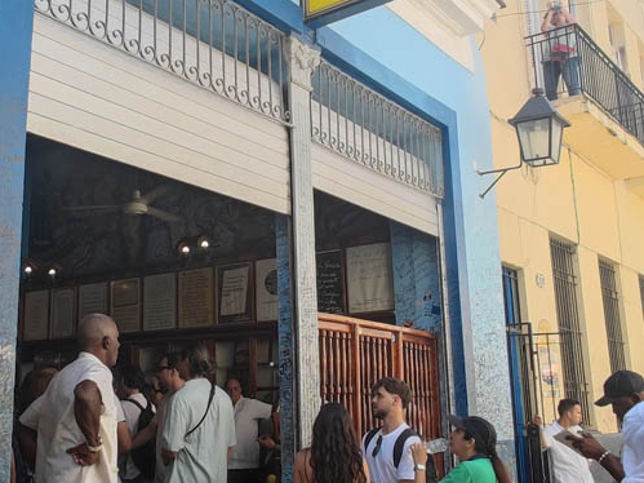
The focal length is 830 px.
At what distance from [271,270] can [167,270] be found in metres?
1.32

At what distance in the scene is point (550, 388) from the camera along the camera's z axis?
9810 millimetres

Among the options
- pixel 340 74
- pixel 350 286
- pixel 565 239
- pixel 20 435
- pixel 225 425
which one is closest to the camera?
pixel 20 435

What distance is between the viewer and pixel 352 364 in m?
6.62

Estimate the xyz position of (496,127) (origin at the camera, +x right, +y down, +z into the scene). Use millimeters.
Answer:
(1930, -1295, 9751)

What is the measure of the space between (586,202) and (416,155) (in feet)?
15.2

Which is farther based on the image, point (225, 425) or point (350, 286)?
point (350, 286)

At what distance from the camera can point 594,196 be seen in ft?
40.2

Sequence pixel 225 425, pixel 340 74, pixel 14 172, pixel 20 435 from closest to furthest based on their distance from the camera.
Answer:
pixel 14 172 < pixel 20 435 < pixel 225 425 < pixel 340 74

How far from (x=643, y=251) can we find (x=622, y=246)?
3.82 feet

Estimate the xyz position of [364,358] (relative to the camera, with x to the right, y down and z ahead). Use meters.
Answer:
(0.32, 0.93, 6.81)

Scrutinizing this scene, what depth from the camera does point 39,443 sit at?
4.06m

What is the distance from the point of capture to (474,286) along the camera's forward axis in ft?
27.0

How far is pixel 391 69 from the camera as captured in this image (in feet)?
25.0

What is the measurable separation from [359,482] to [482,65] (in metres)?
6.19

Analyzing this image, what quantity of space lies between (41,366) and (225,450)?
1.59 meters

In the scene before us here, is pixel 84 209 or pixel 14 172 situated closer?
pixel 14 172

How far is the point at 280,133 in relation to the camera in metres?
6.09

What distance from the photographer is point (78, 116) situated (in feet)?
14.4

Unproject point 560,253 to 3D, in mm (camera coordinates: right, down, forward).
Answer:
(2989, 150, 11135)

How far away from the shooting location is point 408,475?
4935 millimetres

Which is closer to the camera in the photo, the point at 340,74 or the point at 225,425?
the point at 225,425

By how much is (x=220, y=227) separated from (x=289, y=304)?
3.20 meters
